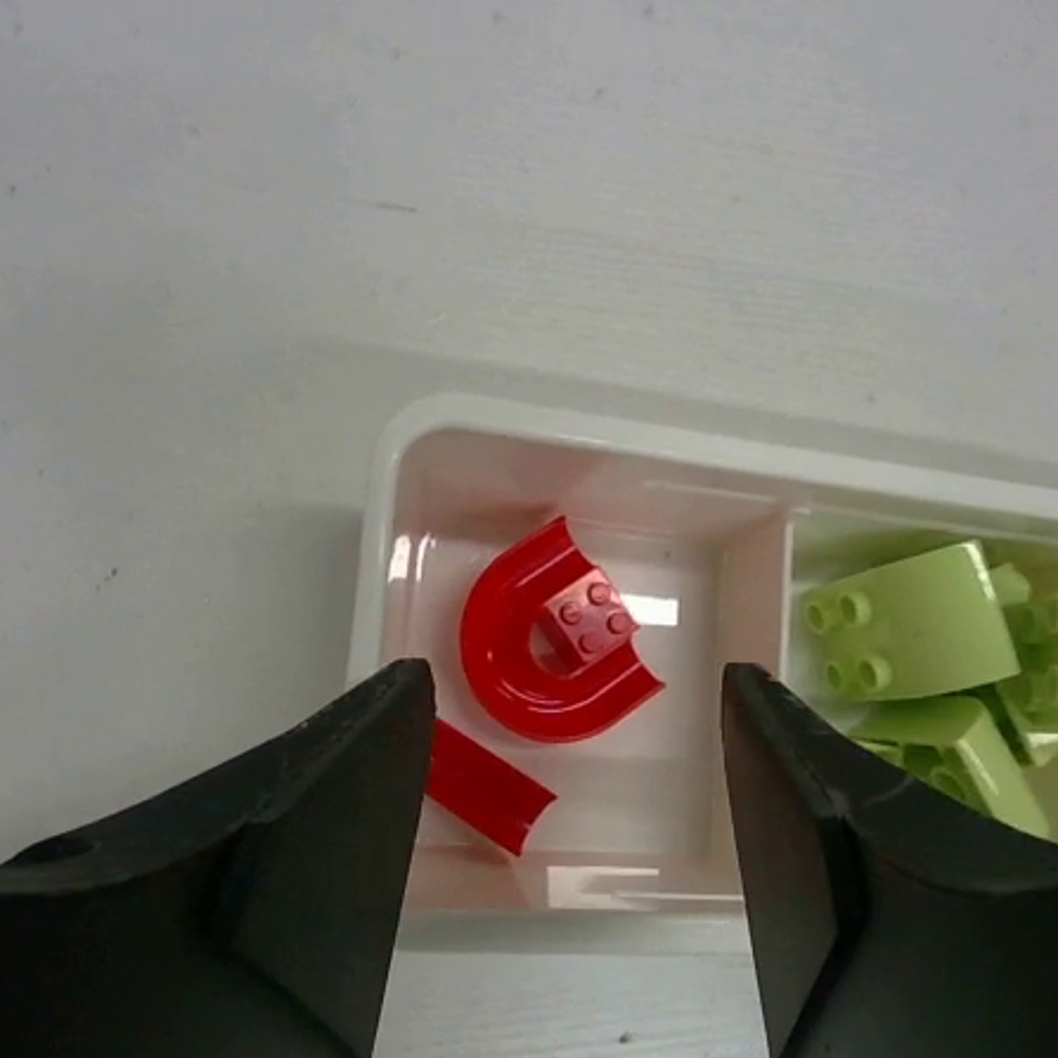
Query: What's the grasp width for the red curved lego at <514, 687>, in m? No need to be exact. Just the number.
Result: 0.04
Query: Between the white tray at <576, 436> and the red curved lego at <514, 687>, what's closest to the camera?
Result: white tray
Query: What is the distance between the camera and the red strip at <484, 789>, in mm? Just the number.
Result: 206
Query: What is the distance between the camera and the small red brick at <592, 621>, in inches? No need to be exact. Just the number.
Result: 8
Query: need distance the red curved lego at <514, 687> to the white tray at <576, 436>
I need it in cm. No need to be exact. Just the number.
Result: 6
